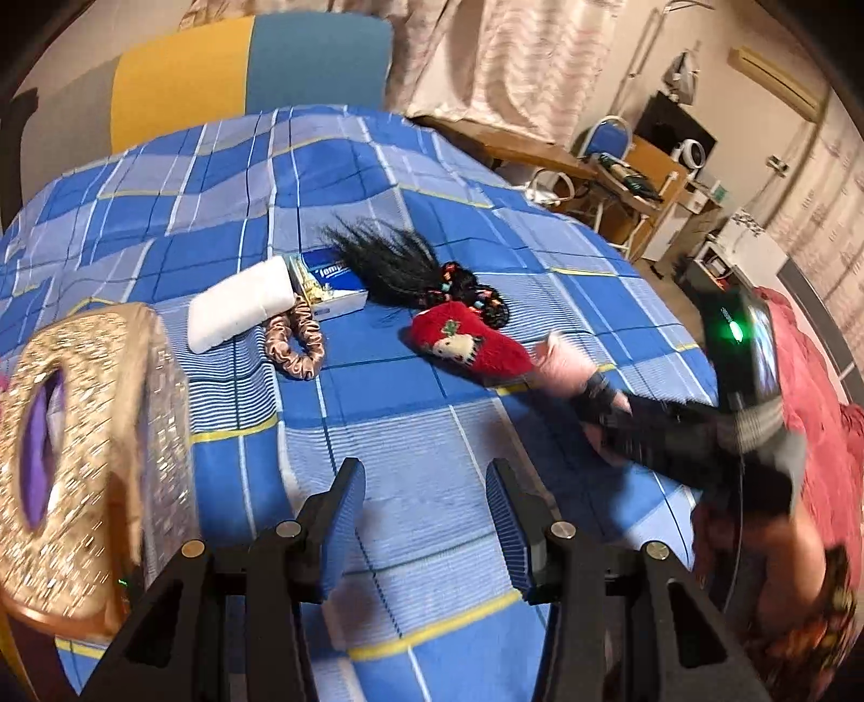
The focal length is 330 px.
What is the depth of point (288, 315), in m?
0.25
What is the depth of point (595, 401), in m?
0.22
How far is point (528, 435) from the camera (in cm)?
25.5
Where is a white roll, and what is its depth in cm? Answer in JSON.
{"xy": [256, 293], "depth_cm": 23.4}
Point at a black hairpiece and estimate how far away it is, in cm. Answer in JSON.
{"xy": [400, 269], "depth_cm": 28.1}
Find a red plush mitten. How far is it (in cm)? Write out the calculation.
Location: (448, 330)
Edge pixels: (416, 315), (532, 365)
Size in the image = √((532 - 416)² + (365 - 315)²) = 126 px
Physical size ≈ 10.1 cm
Depth = focal length × physical size / size in the image = 330 × 10.1 / 126 = 26.5 cm
